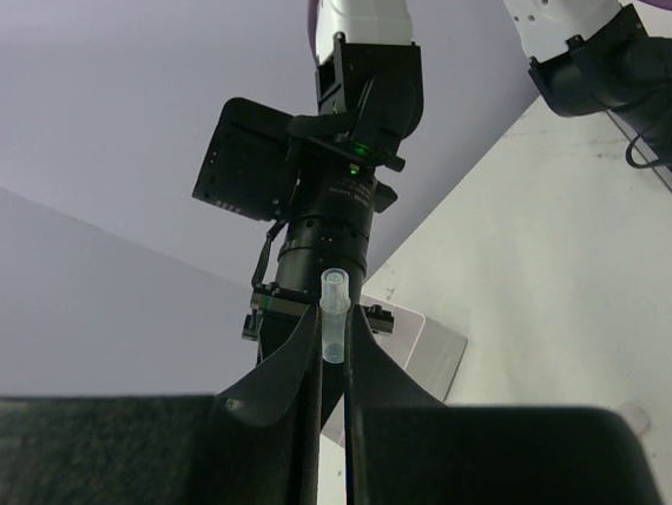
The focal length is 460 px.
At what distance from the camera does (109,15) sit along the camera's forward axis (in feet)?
2.278

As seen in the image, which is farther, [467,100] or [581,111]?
[467,100]

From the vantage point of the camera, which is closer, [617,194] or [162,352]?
[617,194]

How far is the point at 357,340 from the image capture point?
0.360ft

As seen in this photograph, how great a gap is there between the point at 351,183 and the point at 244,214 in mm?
72

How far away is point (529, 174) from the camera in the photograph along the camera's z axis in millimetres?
607

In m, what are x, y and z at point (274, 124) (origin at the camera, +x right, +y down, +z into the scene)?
(-0.039, -0.080, 0.293)

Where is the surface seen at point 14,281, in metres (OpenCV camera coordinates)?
(-0.555, 0.050, 0.813)

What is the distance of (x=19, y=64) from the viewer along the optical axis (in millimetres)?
757

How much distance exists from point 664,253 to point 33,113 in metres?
0.944

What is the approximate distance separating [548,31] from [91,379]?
802 millimetres

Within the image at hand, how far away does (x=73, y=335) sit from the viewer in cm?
80.1

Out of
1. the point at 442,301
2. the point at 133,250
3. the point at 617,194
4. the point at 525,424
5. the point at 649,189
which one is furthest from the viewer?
the point at 133,250

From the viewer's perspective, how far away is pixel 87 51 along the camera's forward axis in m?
0.732

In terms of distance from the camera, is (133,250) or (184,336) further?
(133,250)

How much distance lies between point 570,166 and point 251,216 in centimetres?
42.1

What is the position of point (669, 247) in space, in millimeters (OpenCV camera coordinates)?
(288, -5, 380)

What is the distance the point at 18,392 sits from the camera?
27.89 inches

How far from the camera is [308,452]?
83mm

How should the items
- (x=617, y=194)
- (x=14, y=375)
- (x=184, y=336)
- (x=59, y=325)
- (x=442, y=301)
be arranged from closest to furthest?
(x=617, y=194) → (x=442, y=301) → (x=14, y=375) → (x=59, y=325) → (x=184, y=336)

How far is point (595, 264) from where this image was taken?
443 mm

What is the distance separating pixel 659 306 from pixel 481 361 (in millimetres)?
212

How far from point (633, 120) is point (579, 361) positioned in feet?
0.730
